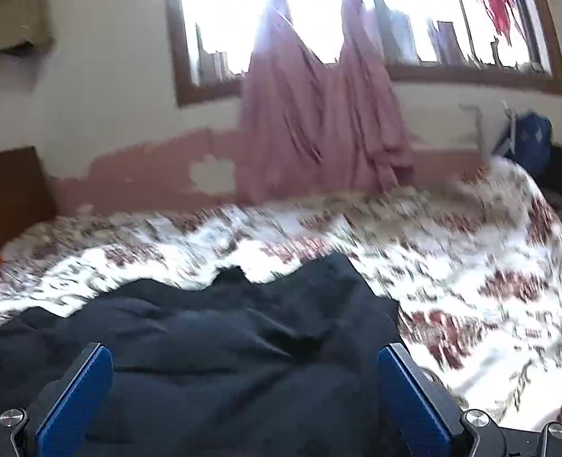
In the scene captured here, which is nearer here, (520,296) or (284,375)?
(284,375)

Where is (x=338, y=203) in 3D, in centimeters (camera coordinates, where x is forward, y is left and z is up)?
(112.7, -19.3, 8.4)

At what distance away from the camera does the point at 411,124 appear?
1.194 m

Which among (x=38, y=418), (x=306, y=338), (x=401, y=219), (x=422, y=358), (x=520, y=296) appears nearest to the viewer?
(x=38, y=418)

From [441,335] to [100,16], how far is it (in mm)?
1838

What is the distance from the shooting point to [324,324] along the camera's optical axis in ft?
0.876

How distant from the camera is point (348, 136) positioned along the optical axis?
1.187 metres

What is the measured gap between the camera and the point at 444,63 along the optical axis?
45.04 inches

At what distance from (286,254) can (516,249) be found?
602 mm

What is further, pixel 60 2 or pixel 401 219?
pixel 60 2

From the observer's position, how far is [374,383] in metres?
0.199

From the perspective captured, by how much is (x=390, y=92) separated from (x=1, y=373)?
131.8 centimetres

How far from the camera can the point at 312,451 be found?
0.166 m

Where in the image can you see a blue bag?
(522,136)

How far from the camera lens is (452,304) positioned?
19.40 inches

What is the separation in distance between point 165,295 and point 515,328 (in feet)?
1.697

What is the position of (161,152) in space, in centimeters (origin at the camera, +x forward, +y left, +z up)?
(140.0, 52.2, 34.6)

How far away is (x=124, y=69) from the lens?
1.318m
